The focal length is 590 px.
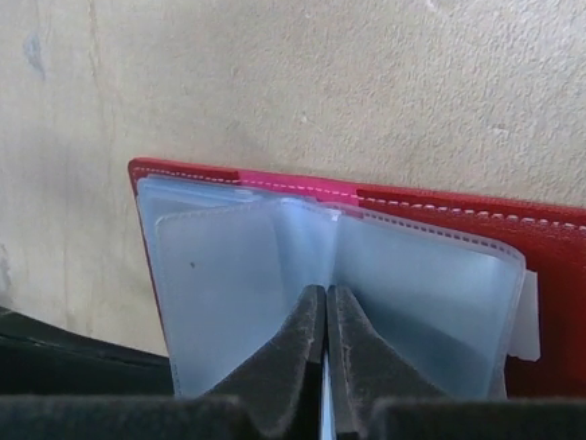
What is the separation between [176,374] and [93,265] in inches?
4.72

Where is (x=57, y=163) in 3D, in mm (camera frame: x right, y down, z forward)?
(-100, -24, 257)

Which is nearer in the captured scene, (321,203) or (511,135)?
(511,135)

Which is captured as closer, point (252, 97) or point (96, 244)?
point (252, 97)

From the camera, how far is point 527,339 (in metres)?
0.115

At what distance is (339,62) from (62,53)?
0.444 feet

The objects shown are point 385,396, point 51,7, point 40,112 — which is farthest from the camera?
point 40,112

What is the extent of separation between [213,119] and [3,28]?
139 millimetres

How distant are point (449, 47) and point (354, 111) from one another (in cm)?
2.8

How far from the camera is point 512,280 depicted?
0.364 feet

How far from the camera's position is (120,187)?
0.224 meters

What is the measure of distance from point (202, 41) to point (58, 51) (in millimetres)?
89

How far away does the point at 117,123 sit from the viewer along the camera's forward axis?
0.691 ft

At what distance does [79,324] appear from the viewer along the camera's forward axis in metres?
0.299

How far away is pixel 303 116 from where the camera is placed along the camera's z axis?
145mm

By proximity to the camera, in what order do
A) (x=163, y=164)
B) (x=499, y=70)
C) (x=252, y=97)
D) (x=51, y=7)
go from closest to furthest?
(x=499, y=70) → (x=252, y=97) → (x=163, y=164) → (x=51, y=7)

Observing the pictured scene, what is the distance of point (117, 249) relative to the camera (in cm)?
24.2

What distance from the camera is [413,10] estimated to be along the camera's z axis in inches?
4.52

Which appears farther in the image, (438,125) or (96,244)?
(96,244)

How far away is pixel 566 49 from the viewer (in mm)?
96

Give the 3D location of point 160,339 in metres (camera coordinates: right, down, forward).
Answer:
(-0.053, 0.049, 0.240)

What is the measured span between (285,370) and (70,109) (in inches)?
7.08

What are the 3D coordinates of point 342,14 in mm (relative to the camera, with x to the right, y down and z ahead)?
(11, -45, 128)
